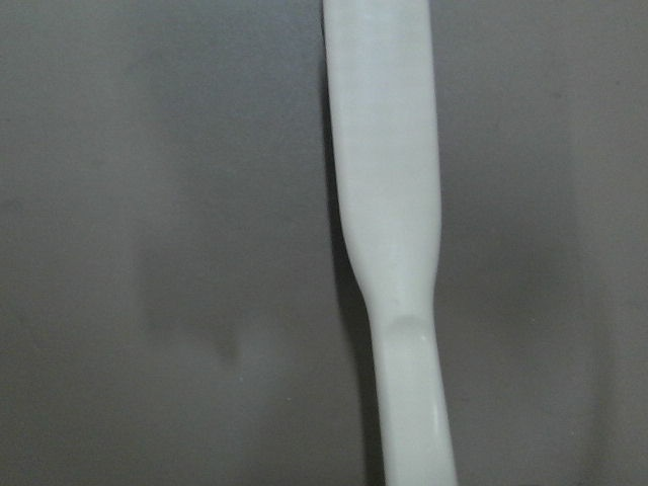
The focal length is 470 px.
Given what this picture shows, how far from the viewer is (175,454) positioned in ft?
0.775

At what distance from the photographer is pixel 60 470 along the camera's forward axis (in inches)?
9.31

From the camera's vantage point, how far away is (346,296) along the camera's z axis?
0.773 ft

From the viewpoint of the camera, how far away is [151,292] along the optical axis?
234 mm

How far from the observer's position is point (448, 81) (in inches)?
9.17

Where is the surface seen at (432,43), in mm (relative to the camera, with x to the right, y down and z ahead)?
(53, -99, 232)

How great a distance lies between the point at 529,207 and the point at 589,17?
0.325 feet

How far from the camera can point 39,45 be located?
23.1 cm

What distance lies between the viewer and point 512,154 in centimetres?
23.4

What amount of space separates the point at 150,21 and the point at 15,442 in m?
0.223

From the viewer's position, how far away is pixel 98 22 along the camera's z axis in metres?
0.231

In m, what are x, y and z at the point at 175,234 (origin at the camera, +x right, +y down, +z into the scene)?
(-0.075, -0.004, 0.234)

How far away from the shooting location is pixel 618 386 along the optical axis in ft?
0.779

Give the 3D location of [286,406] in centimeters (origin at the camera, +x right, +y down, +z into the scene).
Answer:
(-2.0, 8.3, 23.6)

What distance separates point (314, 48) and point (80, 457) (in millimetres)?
237

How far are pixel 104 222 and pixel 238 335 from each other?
0.287 feet

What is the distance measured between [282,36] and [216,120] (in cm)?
5.3
